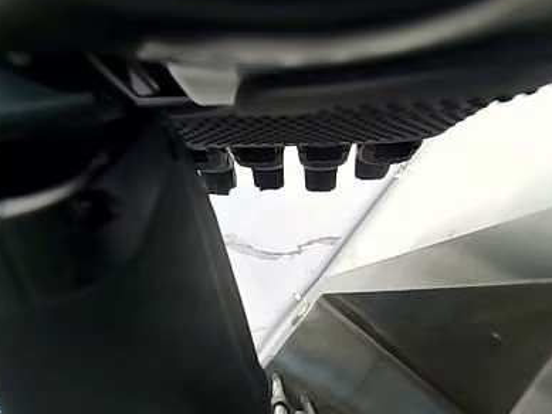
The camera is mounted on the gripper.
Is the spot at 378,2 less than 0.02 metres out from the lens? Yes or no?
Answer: No
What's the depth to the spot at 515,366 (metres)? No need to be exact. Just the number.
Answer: 0.15
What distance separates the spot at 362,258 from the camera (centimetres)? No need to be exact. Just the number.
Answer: 51
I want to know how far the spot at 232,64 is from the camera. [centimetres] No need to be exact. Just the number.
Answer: 5
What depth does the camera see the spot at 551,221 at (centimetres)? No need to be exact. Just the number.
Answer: 9
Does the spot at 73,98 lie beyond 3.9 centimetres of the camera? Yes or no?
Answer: Yes
